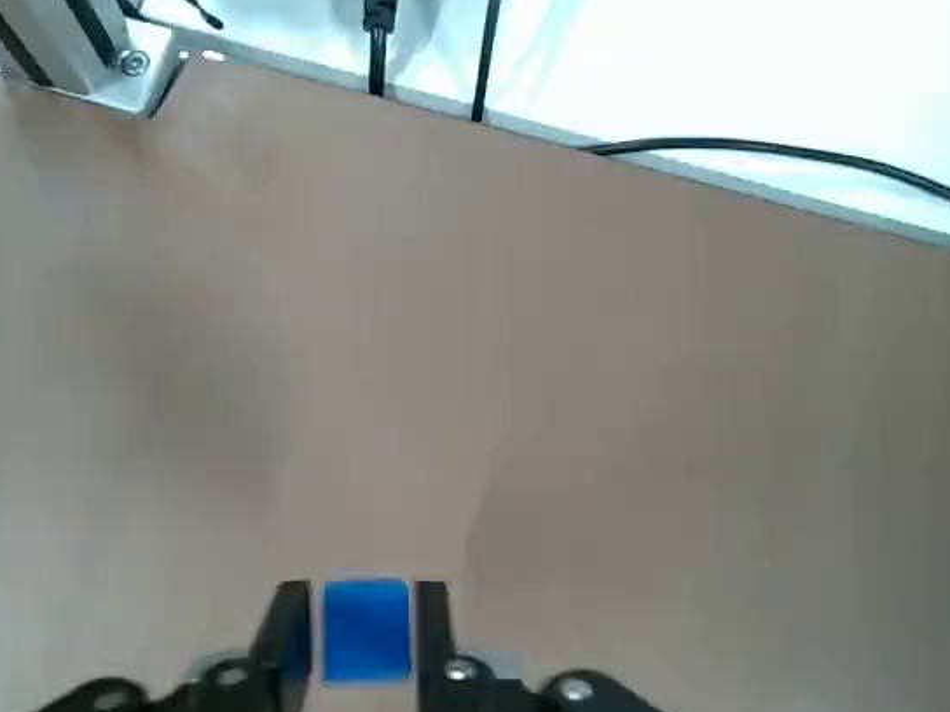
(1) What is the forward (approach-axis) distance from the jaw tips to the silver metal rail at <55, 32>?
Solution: Approximately 9.6 cm.
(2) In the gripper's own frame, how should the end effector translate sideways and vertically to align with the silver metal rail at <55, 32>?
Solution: Left by 11.3 cm, up by 16.4 cm.
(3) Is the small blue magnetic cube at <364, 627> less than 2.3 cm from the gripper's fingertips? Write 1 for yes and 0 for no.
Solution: 1
